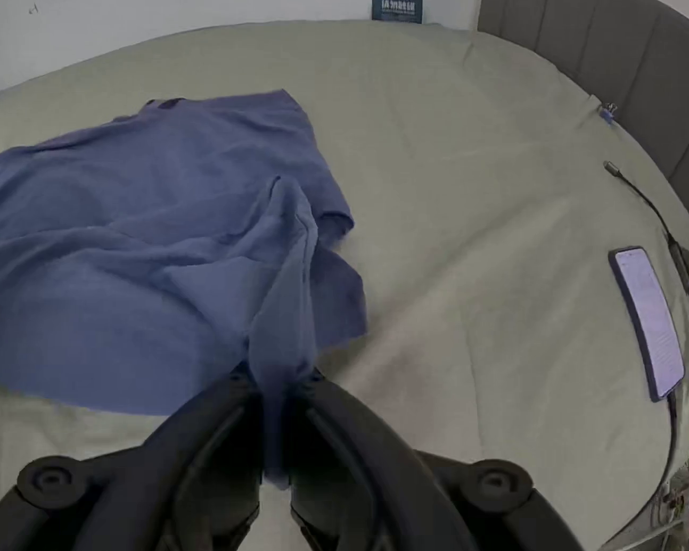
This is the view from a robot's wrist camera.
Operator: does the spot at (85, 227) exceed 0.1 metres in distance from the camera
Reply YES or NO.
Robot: YES
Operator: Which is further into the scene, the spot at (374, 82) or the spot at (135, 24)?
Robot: The spot at (135, 24) is more distant.
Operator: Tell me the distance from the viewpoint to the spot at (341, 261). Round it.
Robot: Roughly 0.19 metres from the viewpoint.
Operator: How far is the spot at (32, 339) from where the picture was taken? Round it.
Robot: 0.13 metres.
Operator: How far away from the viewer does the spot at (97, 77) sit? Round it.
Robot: Approximately 0.41 metres.
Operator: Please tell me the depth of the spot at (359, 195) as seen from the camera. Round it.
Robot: It's about 0.25 metres away.
